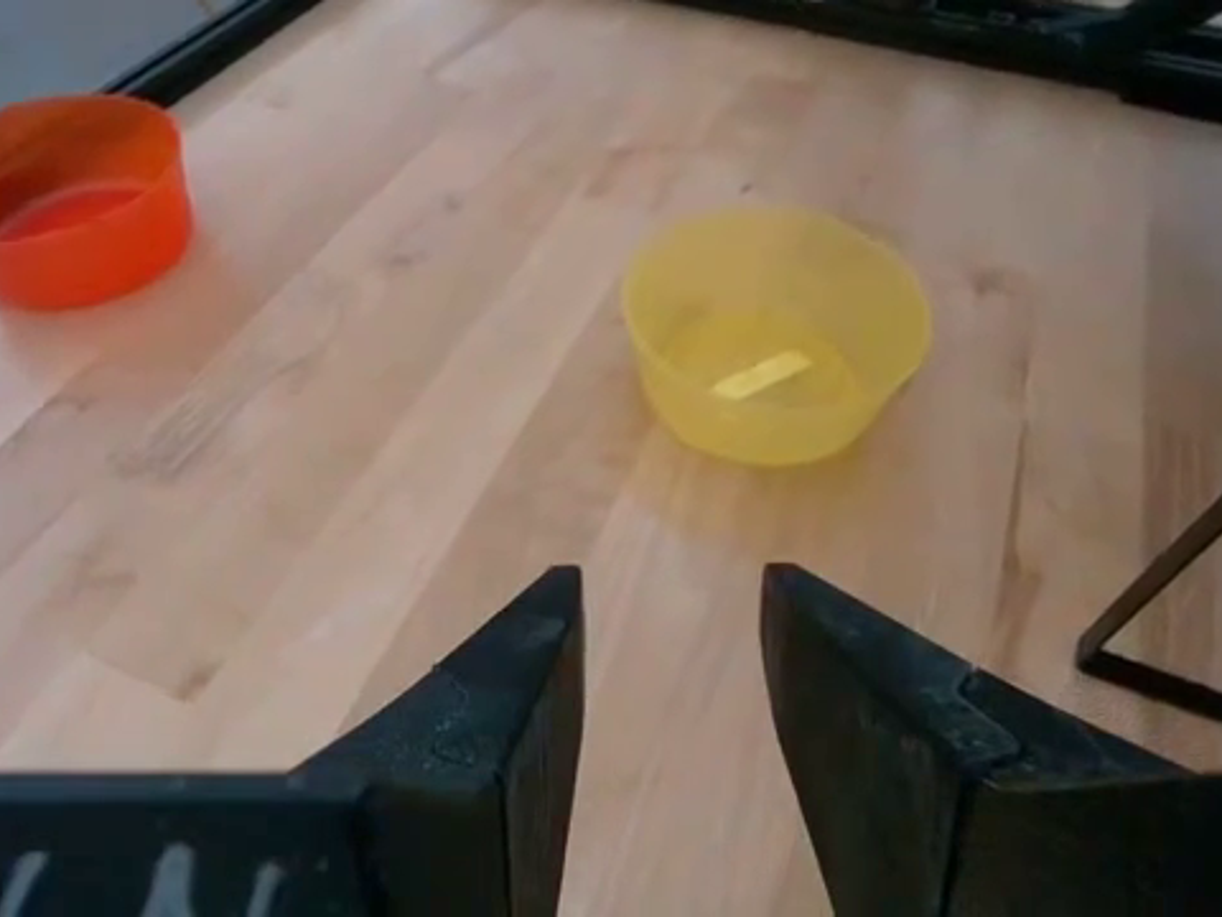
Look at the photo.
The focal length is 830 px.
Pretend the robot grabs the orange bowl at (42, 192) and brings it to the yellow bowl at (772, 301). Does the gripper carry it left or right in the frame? right
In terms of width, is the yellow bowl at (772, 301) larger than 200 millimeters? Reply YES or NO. NO
